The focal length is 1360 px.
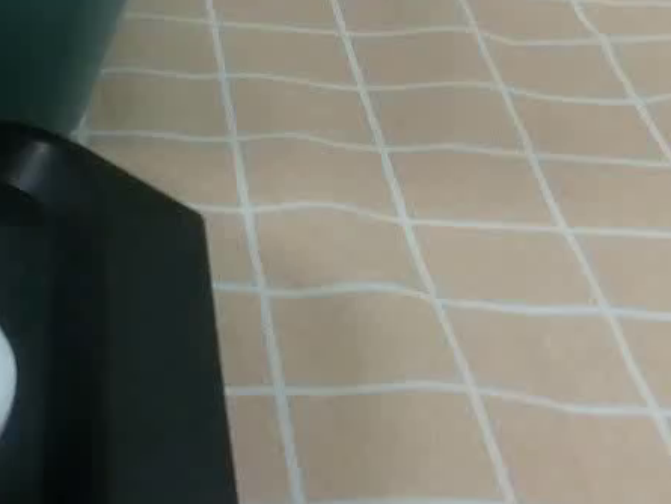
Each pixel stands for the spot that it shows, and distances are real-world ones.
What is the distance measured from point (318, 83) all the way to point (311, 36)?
3.7 centimetres

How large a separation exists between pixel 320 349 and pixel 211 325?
0.202ft

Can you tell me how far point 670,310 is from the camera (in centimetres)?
43.4

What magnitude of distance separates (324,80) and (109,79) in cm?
8.2

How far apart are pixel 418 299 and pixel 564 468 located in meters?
0.074

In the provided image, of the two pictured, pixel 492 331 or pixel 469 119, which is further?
pixel 469 119

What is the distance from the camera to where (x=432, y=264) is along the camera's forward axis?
43.2 centimetres

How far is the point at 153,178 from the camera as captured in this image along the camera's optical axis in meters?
0.441

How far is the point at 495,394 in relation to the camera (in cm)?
38.6

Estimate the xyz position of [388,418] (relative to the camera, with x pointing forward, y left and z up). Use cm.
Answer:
(36.9, -1.4, -4.5)

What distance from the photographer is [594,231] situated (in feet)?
1.519

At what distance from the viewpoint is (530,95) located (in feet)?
1.747

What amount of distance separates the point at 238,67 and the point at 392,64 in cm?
6.1

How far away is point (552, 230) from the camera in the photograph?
0.460m

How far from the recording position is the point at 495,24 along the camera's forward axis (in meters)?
0.578

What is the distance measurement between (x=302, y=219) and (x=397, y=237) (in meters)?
0.031

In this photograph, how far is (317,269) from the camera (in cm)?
42.0

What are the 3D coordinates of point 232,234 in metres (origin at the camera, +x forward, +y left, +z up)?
(0.425, 0.032, 0.005)

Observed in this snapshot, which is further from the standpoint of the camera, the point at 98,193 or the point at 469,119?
the point at 469,119

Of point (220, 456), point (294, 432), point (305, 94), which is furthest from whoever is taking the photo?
point (305, 94)

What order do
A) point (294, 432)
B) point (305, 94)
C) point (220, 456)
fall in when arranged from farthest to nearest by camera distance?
1. point (305, 94)
2. point (294, 432)
3. point (220, 456)

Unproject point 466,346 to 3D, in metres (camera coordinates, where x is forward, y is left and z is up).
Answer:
(0.402, -0.038, -0.027)

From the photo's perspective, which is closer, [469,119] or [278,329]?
[278,329]
